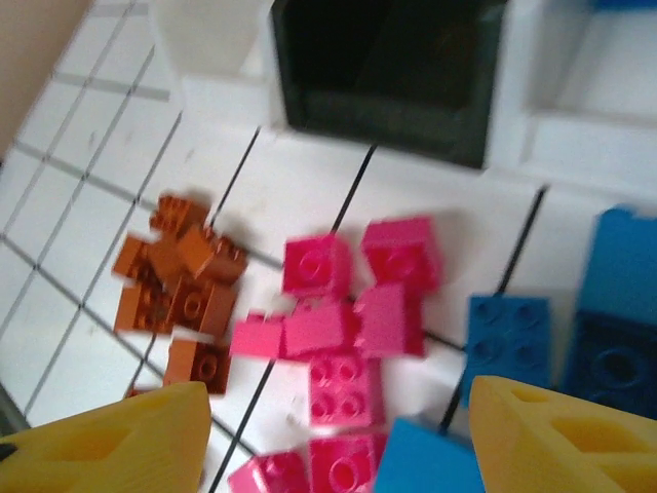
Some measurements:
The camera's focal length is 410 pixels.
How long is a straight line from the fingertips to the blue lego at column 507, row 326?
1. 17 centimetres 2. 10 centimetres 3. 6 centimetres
2
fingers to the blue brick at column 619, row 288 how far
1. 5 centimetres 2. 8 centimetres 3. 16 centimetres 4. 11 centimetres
4
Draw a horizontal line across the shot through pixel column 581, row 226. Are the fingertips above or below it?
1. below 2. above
1
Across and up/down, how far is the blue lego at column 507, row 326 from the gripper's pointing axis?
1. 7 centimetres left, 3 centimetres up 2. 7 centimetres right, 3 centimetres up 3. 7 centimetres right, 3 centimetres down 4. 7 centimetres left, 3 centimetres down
3
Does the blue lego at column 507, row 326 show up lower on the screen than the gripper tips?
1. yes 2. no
2
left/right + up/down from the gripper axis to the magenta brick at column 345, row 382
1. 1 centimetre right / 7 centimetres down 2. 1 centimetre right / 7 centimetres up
1
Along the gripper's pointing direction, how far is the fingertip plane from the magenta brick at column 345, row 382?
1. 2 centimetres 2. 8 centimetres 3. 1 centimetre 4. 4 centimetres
2
